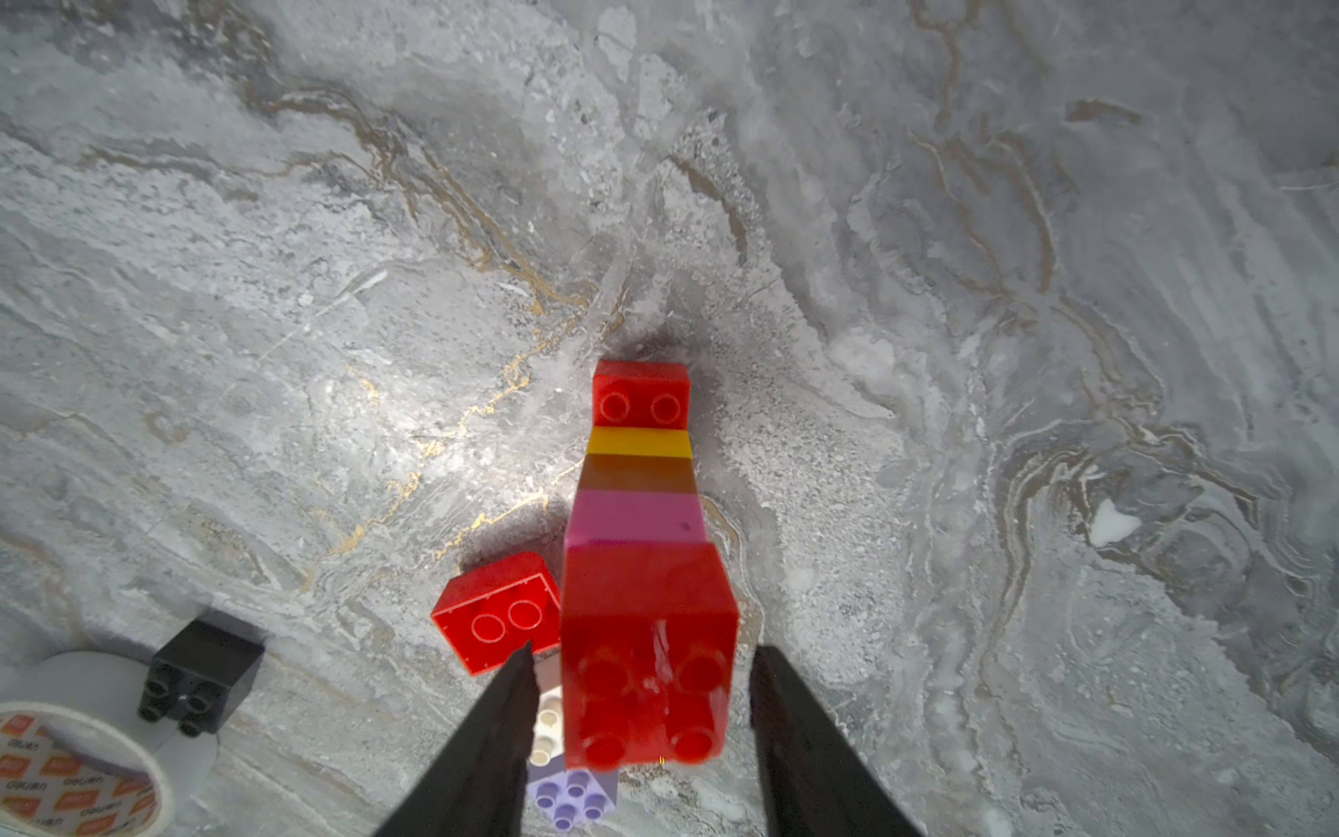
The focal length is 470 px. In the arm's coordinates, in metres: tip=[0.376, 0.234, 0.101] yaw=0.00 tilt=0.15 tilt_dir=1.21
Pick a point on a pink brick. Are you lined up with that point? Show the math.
Pink brick: at (611, 515)
Going straight down, the gripper lands at: (652, 677)
Offset right in the image: about -0.009 m
Offset up in the image: about 0.022 m
Image right, in the arm's axes = (cos(yaw), sin(yaw)) = (cos(0.00), sin(0.00)) = (1.000, 0.000)
Image up, in the arm's axes = (-sin(yaw), cos(yaw)) = (0.000, 1.000)
Move = offset right * image right + offset up * image up = -0.009 * (1.000, 0.000) + 0.022 * (0.000, 1.000) = (-0.009, 0.022) m
New position = tip + move = (0.376, 0.234) + (-0.009, 0.022) = (0.367, 0.256) m
Distance to move = sqrt((-0.009)^2 + 0.022^2) = 0.024 m
Lined up (within 0.02 m)? 0.024 >= 0.02, so no
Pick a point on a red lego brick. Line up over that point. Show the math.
Red lego brick: at (639, 393)
Going straight down, the gripper lands at: (652, 677)
Offset right in the image: about -0.001 m
Offset up in the image: about 0.036 m
Image right, in the arm's axes = (cos(yaw), sin(yaw)) = (cos(0.00), sin(0.00)) = (1.000, 0.000)
Image up, in the arm's axes = (-sin(yaw), cos(yaw)) = (0.000, 1.000)
Move = offset right * image right + offset up * image up = -0.001 * (1.000, 0.000) + 0.036 * (0.000, 1.000) = (-0.001, 0.036) m
New position = tip + move = (0.376, 0.234) + (-0.001, 0.036) = (0.375, 0.270) m
Distance to move = sqrt((-0.001)^2 + 0.036^2) = 0.036 m
Lined up before the move (within 0.02 m)? 0.036 >= 0.02, so no
